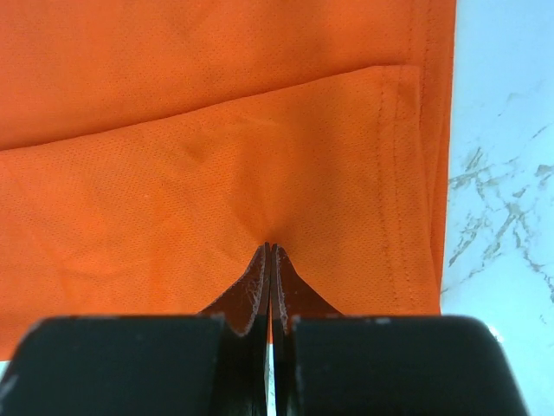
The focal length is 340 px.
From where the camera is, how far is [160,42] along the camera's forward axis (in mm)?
135

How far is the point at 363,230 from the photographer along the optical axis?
5.91 inches

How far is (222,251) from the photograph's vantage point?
0.160 m

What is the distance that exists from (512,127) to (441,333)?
5.39 inches

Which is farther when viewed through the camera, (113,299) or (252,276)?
(113,299)

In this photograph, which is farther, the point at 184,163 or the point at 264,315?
the point at 184,163

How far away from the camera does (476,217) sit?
14.8 centimetres

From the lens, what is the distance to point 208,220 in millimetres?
156

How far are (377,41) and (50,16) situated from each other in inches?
5.15

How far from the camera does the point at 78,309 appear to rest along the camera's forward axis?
0.581 ft

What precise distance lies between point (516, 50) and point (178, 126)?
0.446ft

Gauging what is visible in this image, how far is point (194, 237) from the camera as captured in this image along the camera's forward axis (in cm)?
16.0

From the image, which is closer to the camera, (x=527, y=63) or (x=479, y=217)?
(x=527, y=63)

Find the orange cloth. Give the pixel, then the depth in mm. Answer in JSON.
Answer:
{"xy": [216, 130], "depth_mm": 144}

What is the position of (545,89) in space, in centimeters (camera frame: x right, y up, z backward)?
(10.5, 4.6, -13.0)

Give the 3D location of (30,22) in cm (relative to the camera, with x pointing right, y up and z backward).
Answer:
(-10.0, 7.6, -13.7)

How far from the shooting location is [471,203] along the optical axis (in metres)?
0.146

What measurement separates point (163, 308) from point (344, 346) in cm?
15.9
